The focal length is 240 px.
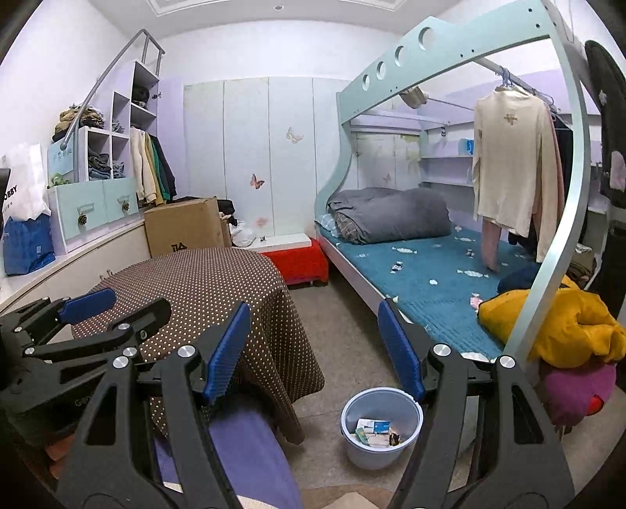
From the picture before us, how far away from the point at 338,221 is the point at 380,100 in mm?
882

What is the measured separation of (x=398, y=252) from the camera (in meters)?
1.412

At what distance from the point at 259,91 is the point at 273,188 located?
898 mm

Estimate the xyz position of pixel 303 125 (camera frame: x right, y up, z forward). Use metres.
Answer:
(-0.100, 1.012, 1.946)

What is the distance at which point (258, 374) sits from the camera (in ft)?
1.347

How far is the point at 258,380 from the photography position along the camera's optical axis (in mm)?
419

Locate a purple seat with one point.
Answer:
(250, 450)

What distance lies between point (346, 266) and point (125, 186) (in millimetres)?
1481

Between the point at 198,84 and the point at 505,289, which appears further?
the point at 198,84

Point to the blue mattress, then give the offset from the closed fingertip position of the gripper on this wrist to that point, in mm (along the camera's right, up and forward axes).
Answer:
(430, 289), offset (493, -170, 805)

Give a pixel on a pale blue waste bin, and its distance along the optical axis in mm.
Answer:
(381, 426), 633 mm

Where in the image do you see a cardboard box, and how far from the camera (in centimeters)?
(183, 227), 128.5 centimeters

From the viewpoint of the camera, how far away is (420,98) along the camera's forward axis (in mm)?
1091

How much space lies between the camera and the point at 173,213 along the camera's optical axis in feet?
4.086

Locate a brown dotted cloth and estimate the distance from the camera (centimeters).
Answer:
[204,289], 47.9 centimeters

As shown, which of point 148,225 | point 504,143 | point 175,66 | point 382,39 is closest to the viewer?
point 504,143

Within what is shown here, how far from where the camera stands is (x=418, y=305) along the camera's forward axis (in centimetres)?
83.0

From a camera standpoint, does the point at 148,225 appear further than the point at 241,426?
Yes

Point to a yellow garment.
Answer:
[567, 325]

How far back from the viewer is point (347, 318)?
151.6 cm

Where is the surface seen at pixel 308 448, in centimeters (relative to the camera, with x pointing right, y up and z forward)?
(-2.4, -77.1, 65.6)

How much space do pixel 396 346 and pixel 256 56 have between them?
2.425 meters

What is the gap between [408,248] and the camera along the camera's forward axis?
1485 millimetres
